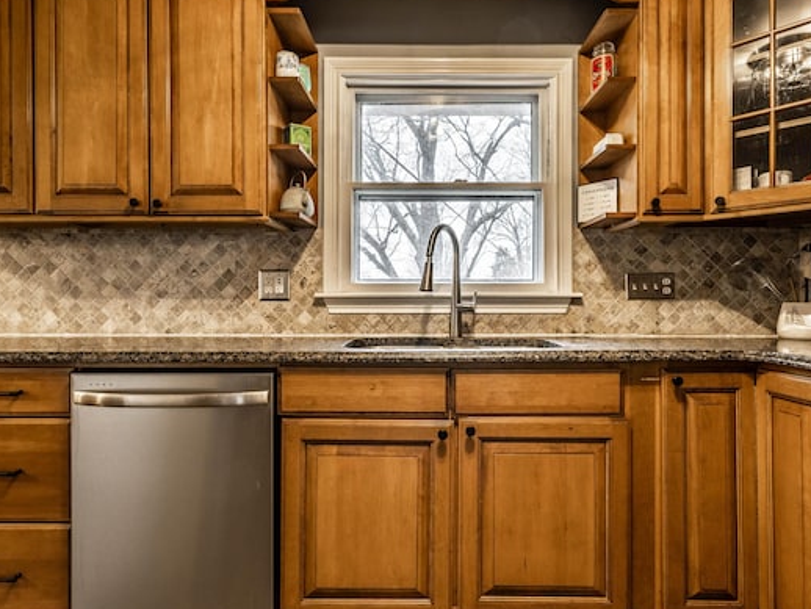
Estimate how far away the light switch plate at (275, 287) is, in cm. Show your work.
Edge pixels: (257, 285), (289, 285)
Actual span: about 13.1 cm
Apparent span = 289 - 257 = 32 px
Focal length: about 610 px
Distance = focal length * actual span / apparent span = 610 * 13.1 / 32 = 249.7 cm
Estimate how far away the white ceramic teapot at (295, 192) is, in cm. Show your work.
Edge pixels: (300, 171), (300, 216)
Actual span: about 16.7 cm
Apparent span = 216 - 171 = 45 px
Distance = focal length * actual span / apparent span = 610 * 16.7 / 45 = 226.4 cm
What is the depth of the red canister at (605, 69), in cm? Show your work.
Edge pixels: (601, 42), (601, 86)
Actual span: about 16.7 cm
Apparent span = 86 - 42 = 44 px
Distance = focal length * actual span / apparent span = 610 * 16.7 / 44 = 231.5 cm
